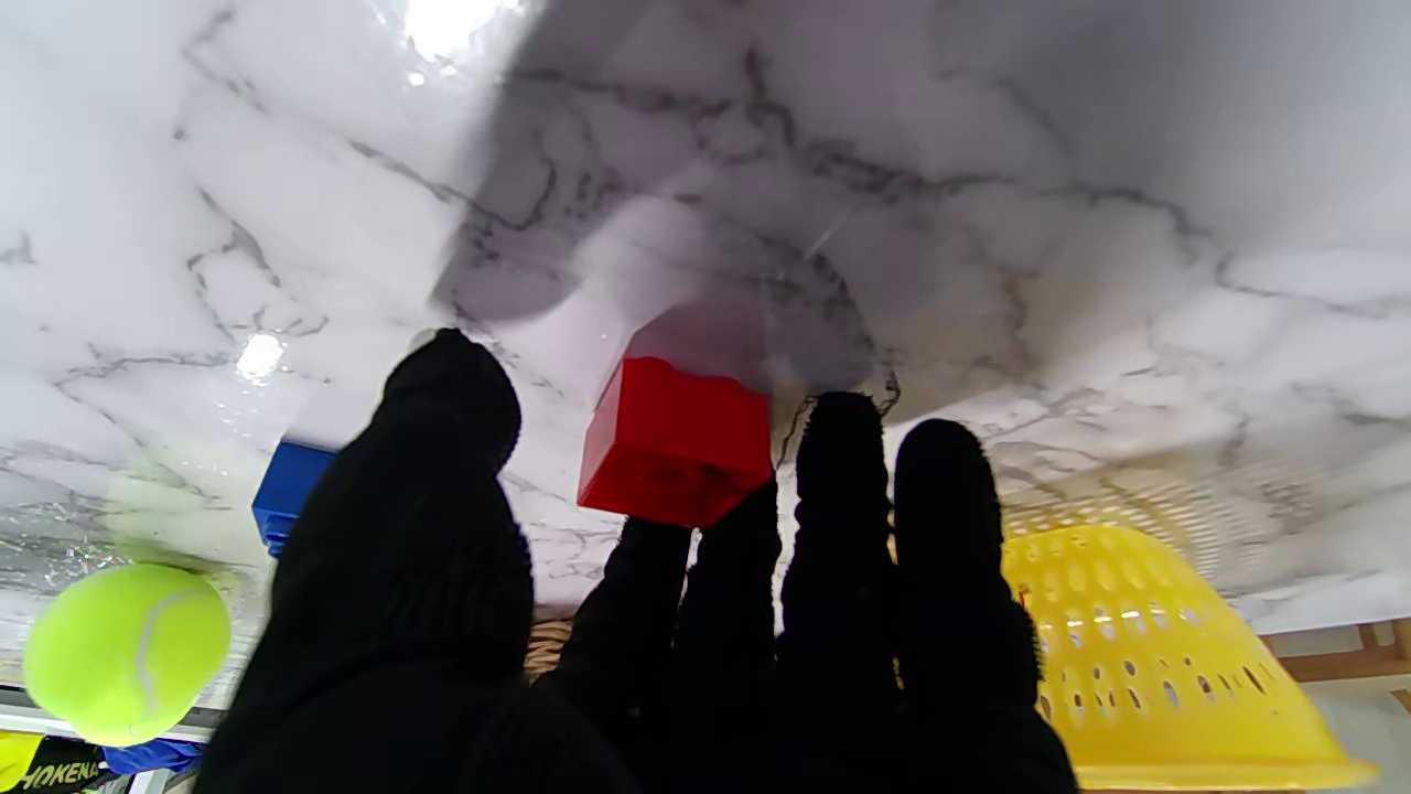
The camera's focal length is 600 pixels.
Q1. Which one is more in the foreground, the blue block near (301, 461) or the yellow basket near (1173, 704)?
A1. That would be the yellow basket.

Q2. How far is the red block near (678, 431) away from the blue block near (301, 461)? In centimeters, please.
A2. About 11.1 cm, straight-line.

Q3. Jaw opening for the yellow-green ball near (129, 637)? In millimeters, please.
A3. I'd say 63 mm.

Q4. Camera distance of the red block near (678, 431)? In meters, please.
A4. I'd estimate 0.113 m.

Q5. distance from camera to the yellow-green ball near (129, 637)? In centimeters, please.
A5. Somewhere near 22.6 cm.

